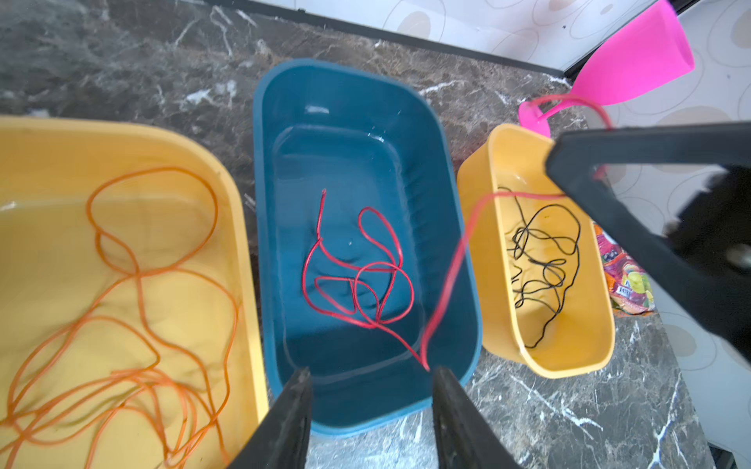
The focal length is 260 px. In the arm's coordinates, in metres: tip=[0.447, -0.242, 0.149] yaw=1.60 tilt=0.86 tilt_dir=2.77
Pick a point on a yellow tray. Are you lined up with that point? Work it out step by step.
Yellow tray: at (575, 349)
Going straight down, the gripper lands at: (300, 352)
Offset right in the picture ≈ 0.304 m
Offset up in the picture ≈ -0.009 m
Picture right, in the arm's axes = (cos(yaw), sin(yaw)) = (cos(1.60), sin(1.60)) = (-0.029, 1.000)
Picture up, in the arm's axes = (-sin(yaw), cos(yaw)) = (-1.000, -0.029)
Move = offset right * picture right + offset up * picture up = 0.304 * (-0.029, 1.000) + (-0.009) * (-1.000, -0.029) = (0.000, 0.304) m
Goal = tip + move = (0.447, -0.242) + (0.000, 0.304) = (0.447, 0.062) m
Length of the move = sqrt(0.000^2 + 0.304^2) = 0.304 m
Lined up (within 0.02 m)? 0.304 >= 0.02, so no
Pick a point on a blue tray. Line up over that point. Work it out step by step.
Blue tray: at (348, 134)
Going straight down, the gripper lands at: (300, 352)
Offset right in the picture ≈ 0.032 m
Offset up in the picture ≈ 0.193 m
Picture right, in the arm's axes = (cos(yaw), sin(yaw)) = (cos(1.60), sin(1.60)) = (-0.029, 1.000)
Picture up, in the arm's axes = (-sin(yaw), cos(yaw)) = (-1.000, -0.029)
Move = offset right * picture right + offset up * picture up = 0.032 * (-0.029, 1.000) + 0.193 * (-1.000, -0.029) = (-0.194, 0.026) m
Goal = tip + move = (0.447, -0.242) + (-0.194, 0.026) = (0.253, -0.216) m
Length of the move = sqrt((-0.194)^2 + 0.026^2) = 0.196 m
Lined up before the move (within 0.02 m)? 0.196 >= 0.02, so no
